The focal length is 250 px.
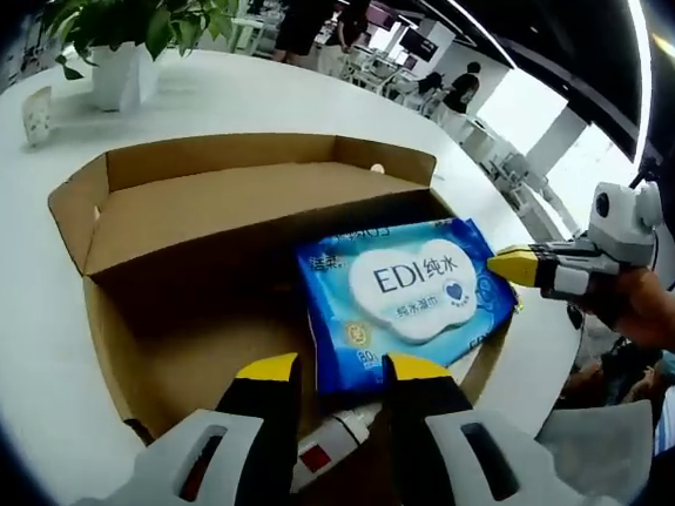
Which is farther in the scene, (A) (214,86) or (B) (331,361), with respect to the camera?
(A) (214,86)

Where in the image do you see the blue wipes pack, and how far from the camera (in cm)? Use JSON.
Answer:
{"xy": [406, 302], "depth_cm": 15.5}

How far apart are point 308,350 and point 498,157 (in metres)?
5.46

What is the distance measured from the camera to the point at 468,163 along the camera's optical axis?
82.0cm

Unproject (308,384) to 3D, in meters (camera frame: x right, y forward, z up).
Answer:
(-0.022, 0.163, -0.096)

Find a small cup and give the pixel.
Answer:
(38,113)

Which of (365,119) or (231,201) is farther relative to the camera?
(365,119)

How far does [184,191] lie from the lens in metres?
0.16

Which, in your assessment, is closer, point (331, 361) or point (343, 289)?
point (331, 361)

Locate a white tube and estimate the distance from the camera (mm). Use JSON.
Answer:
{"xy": [330, 437], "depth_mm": 123}

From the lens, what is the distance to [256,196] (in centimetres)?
16.2

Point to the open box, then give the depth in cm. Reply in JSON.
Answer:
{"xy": [213, 220], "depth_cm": 12.1}

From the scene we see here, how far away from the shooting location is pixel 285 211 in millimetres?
140

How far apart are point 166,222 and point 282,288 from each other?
0.11 m

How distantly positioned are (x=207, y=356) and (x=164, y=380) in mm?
39

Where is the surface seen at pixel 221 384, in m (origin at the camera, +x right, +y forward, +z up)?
(-0.080, 0.140, -0.090)

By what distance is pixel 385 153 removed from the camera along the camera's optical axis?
282 mm

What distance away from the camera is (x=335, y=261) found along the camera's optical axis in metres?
0.16

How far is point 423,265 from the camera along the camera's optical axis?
175 mm

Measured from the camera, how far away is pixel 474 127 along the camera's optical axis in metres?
3.96

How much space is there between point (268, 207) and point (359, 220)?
3.09 inches
